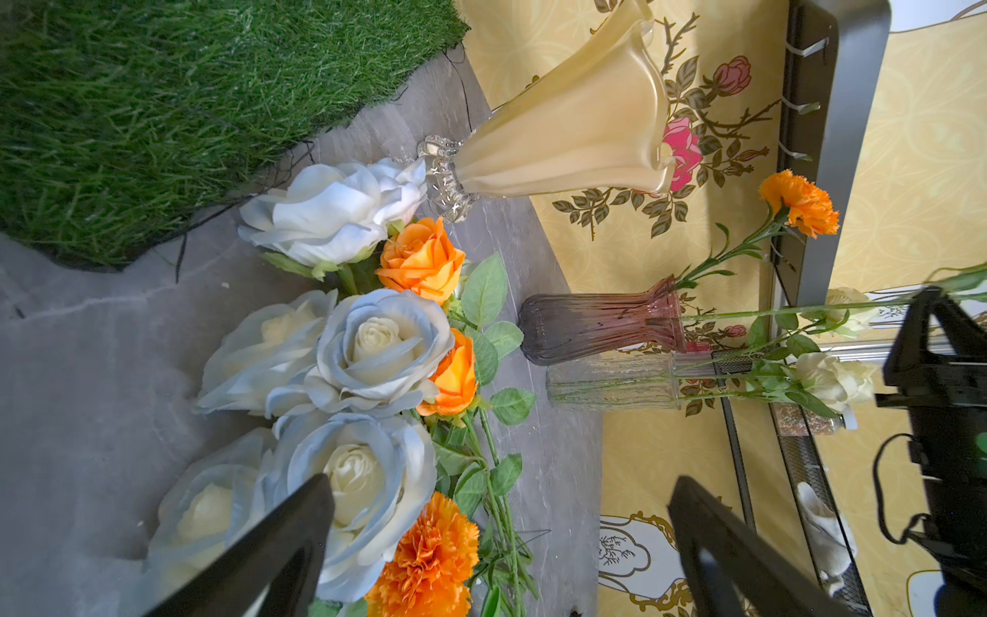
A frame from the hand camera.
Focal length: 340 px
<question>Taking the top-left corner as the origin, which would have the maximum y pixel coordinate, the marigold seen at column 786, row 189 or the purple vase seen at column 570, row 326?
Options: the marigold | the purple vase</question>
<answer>the purple vase</answer>
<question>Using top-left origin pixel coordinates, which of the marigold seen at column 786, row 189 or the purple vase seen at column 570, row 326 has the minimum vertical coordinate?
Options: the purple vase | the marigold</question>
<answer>the marigold</answer>
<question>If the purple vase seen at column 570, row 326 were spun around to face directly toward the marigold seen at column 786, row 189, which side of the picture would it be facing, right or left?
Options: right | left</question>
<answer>right</answer>
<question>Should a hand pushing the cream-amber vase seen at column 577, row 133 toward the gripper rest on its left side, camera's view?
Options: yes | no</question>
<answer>no</answer>
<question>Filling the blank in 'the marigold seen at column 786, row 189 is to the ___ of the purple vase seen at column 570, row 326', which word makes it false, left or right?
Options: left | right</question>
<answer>left</answer>
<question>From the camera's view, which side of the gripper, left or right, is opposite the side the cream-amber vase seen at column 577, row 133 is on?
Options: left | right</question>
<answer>left</answer>
